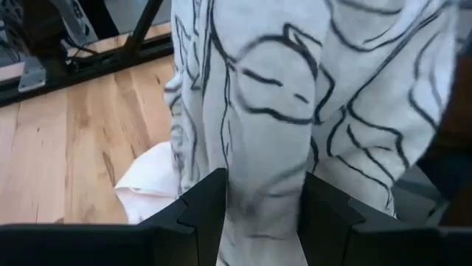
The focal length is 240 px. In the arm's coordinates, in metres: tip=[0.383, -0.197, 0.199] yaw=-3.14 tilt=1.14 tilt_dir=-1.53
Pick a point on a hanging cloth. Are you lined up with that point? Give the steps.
Hanging cloth: pixel (280, 89)
Where the gripper would land if it went straight down: (260, 177)
Offset right in the picture ≈ 0.008 m
Offset up in the picture ≈ 0.000 m
Picture right, in the arm's axes = (cos(yaw), sin(yaw)) = (cos(-3.14), sin(-3.14)) = (-1.000, -0.002)
Picture up, in the arm's axes = (-sin(yaw), cos(yaw)) = (0.002, -1.000)
Move = offset right * picture right + offset up * picture up = 0.008 * (-1.000, -0.002) + 0.000 * (0.002, -1.000) = (-0.008, 0.000) m
Target = tip + move = (0.383, -0.197) + (-0.008, 0.000) = (0.375, -0.197) m
Length of the move = sqrt((-0.008)^2 + 0.000^2) = 0.008 m
Lined up (within 0.02 m)? 0.008 < 0.02, so yes
